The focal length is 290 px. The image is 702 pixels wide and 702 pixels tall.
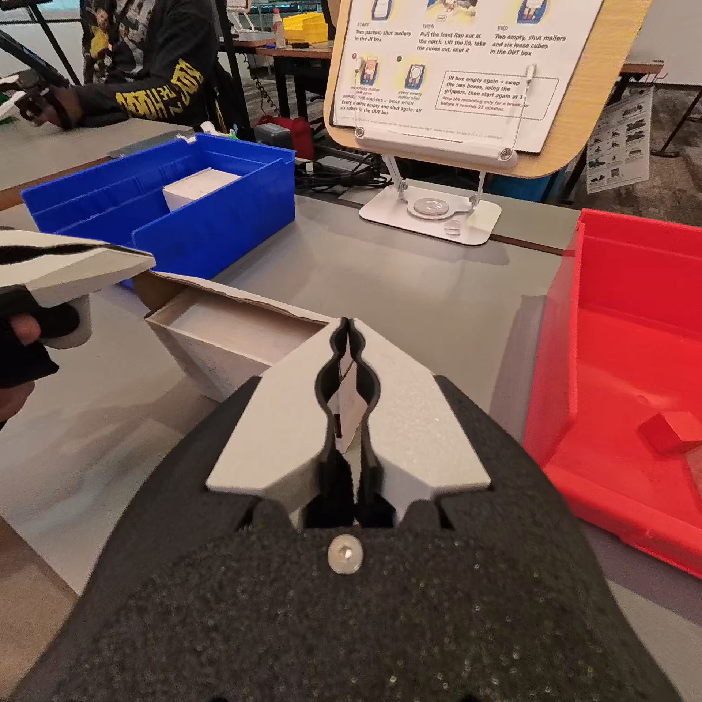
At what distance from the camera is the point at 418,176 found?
5.720 ft

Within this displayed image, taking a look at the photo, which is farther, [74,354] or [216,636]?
[74,354]

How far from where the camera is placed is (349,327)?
0.413 ft

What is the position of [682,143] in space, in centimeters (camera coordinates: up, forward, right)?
(191.5, 271.9, 306.3)

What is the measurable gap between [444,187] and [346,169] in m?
0.208

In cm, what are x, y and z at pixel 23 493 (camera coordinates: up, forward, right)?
(-11.2, 23.1, -25.7)

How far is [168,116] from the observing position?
0.977 m

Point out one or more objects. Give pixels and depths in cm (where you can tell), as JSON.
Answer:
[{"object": "red bin", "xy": [569, 342], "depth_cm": 19.3}, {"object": "red cube", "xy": [672, 433], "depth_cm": 23.4}, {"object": "shut white mailer", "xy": [201, 186]}, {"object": "blue bin", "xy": [212, 243], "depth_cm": 38.5}]

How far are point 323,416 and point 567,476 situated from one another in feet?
0.622

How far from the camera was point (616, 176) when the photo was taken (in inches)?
68.20

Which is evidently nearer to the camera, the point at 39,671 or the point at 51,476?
the point at 39,671

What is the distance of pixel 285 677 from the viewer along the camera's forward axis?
0.038 metres

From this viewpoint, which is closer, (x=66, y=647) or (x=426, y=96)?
(x=66, y=647)

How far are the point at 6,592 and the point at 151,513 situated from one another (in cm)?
27.0

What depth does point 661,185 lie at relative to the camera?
2.114 metres

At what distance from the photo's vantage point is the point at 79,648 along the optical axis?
4.3 centimetres

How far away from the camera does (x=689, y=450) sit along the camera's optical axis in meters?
0.241

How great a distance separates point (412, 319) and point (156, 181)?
1.537ft
